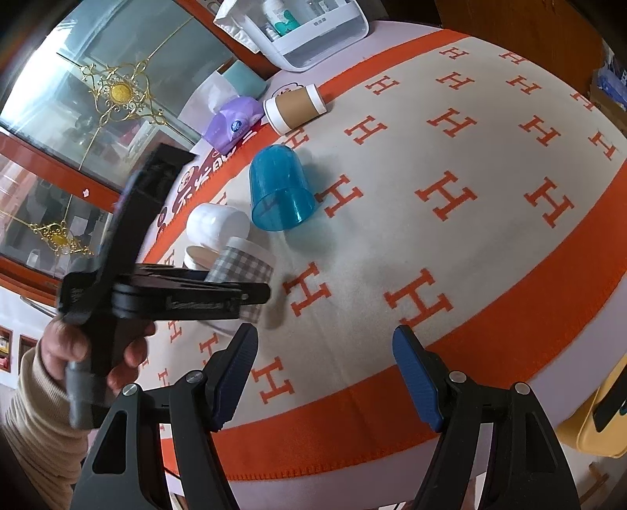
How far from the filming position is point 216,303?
0.451 feet

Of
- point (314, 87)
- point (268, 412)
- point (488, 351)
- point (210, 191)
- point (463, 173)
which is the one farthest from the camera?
point (210, 191)

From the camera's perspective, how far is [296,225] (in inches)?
11.38

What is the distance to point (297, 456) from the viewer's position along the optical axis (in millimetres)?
201

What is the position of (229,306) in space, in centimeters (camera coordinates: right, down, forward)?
(-6.0, 2.4, 14.4)

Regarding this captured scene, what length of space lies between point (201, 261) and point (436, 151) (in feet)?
1.01

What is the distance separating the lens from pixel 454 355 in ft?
0.56

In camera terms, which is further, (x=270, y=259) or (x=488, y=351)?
(x=270, y=259)

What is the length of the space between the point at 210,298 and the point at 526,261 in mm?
252

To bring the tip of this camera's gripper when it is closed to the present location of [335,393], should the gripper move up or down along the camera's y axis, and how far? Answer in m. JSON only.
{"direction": "down", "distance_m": 0.082}

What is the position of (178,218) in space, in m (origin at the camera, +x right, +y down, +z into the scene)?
(-0.340, -0.119, 0.480)

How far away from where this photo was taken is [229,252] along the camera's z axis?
0.21 metres

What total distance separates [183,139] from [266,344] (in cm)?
77.0

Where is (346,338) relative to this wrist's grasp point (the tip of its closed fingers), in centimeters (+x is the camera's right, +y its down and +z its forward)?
(2.0, 2.9, 9.1)

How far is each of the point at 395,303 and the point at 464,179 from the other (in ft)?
0.49

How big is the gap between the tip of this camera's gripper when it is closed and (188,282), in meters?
0.10

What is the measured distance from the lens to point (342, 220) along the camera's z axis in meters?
0.26

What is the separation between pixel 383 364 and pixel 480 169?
22.0cm

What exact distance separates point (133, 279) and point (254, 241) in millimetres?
213

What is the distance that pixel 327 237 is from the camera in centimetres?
26.3

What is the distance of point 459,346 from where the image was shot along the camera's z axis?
0.559 ft

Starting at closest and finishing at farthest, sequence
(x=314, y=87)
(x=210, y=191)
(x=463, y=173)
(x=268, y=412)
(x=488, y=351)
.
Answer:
1. (x=488, y=351)
2. (x=463, y=173)
3. (x=268, y=412)
4. (x=314, y=87)
5. (x=210, y=191)

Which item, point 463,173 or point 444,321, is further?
point 463,173

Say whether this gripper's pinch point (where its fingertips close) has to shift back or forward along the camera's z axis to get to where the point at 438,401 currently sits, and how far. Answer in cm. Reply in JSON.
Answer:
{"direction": "back", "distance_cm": 6.2}

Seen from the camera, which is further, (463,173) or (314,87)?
(314,87)

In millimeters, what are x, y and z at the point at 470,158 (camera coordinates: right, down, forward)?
(160, -121, 207)

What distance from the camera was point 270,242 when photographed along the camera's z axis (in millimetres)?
302
